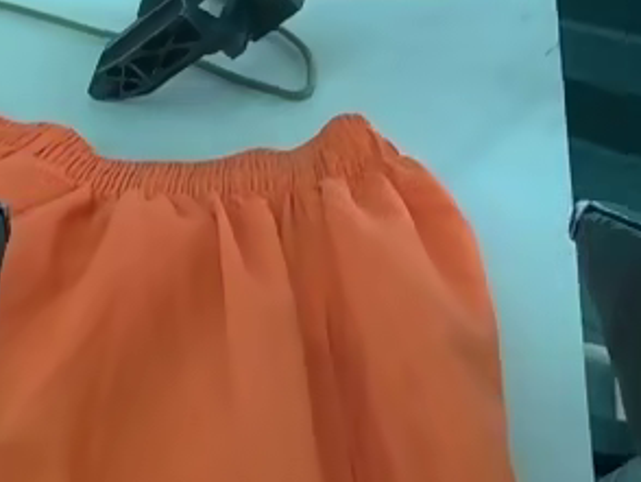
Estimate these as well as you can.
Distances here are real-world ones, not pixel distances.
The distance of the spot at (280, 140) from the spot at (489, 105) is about 0.095 metres.
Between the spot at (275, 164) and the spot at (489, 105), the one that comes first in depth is the spot at (275, 164).
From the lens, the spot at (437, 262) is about 0.292 metres away.
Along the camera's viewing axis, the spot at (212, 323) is 0.269 metres out.
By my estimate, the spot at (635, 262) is 0.097 metres from the camera.
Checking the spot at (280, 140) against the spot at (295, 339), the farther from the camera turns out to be the spot at (280, 140).
